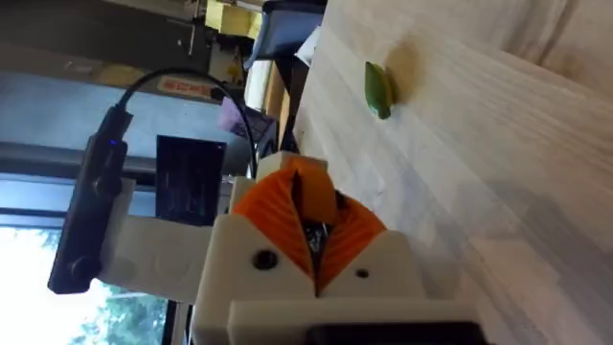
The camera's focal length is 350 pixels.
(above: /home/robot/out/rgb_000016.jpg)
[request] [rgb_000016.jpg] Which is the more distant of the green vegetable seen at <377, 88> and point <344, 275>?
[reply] the green vegetable seen at <377, 88>
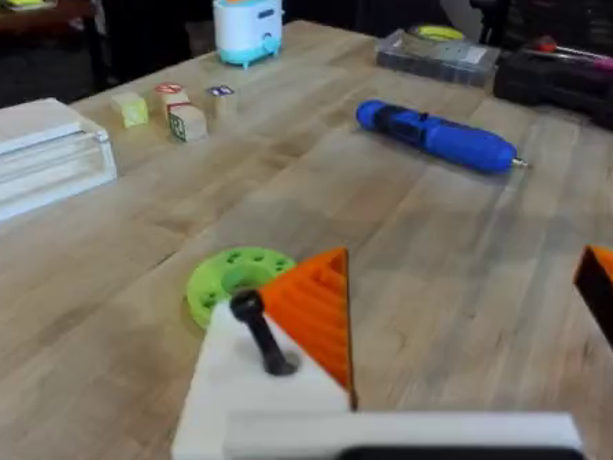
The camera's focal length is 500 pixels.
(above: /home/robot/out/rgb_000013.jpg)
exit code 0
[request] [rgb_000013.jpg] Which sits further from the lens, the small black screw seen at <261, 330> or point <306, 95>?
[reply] point <306, 95>
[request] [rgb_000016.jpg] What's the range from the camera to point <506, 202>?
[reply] around 0.26 m
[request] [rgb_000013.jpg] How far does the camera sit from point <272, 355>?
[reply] around 0.14 m
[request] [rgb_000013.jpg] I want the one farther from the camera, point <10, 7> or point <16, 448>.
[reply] point <10, 7>
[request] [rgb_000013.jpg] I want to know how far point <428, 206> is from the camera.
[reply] around 0.51 m
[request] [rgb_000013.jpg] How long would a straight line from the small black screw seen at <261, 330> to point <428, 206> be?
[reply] around 0.41 m
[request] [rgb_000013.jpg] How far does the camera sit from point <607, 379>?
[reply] around 0.34 m
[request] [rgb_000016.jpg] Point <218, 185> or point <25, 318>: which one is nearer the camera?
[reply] point <218, 185>
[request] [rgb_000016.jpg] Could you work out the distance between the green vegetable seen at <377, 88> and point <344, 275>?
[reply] around 0.32 m
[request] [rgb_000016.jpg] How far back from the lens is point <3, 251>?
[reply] around 2.70 m
